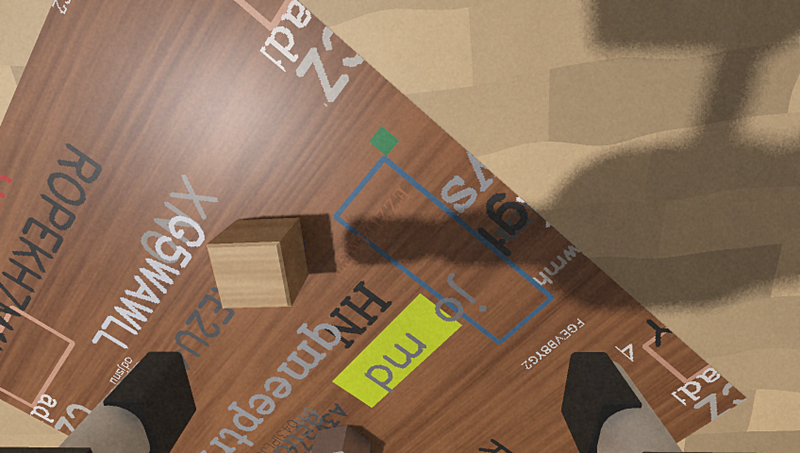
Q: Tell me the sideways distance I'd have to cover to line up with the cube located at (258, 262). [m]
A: The sideways correction needed to align the end effector with the cube located at (258, 262) is 0.051 meters left.
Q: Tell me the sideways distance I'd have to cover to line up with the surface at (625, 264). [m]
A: The sideways correction needed to align the end effector with the surface at (625, 264) is 0.110 meters right.
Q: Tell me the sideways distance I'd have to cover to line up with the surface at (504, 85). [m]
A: The sideways correction needed to align the end effector with the surface at (504, 85) is 0.046 meters right.
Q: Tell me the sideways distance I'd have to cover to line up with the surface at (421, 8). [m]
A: The sideways correction needed to align the end effector with the surface at (421, 8) is 0.013 meters right.
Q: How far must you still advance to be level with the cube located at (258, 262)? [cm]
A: The gripper's remaining advance to be level with the cube located at (258, 262) is 5.6 centimeters.
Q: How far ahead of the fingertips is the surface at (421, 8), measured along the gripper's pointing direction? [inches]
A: Counting only the direction the gripper points, the surface at (421, 8) is ahead of the jaw tips by 3.3 inches.
